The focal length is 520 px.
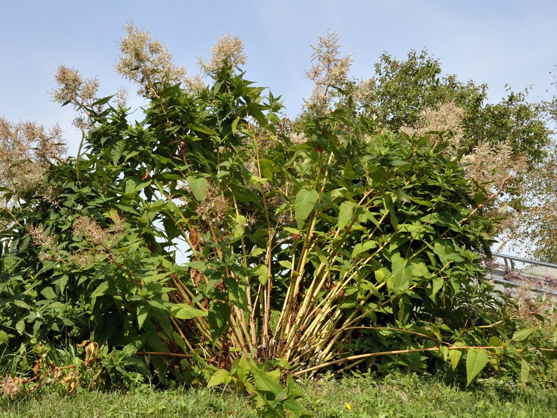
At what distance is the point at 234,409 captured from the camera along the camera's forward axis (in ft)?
10.4

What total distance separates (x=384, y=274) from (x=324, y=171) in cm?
93

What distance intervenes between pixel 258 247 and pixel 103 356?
1.53 m

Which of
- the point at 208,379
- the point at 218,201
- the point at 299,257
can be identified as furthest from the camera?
the point at 299,257

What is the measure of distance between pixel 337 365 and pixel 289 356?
697 millimetres

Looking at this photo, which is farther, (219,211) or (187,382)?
(187,382)

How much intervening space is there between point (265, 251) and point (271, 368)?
0.90 meters

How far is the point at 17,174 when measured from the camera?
3.82 meters

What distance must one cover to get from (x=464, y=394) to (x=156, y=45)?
3527 mm

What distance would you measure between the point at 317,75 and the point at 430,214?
57.2 inches

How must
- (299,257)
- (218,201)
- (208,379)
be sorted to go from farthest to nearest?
(299,257), (208,379), (218,201)

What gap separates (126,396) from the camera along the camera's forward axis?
3.40 m

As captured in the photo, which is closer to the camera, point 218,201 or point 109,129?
point 218,201

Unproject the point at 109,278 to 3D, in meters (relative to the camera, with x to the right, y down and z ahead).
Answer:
(-1.07, 0.44, 3.25)

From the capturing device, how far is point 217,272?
3229mm

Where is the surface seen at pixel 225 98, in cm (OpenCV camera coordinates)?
(-41, -85, 400)

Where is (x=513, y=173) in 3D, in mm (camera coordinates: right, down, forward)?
(1908, -290, 4323)

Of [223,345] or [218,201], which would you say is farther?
[223,345]

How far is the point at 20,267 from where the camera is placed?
13.2 ft

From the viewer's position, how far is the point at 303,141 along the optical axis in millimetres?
4150

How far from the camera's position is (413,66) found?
20.6m

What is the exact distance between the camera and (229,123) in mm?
4132

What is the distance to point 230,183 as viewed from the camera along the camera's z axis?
12.7ft
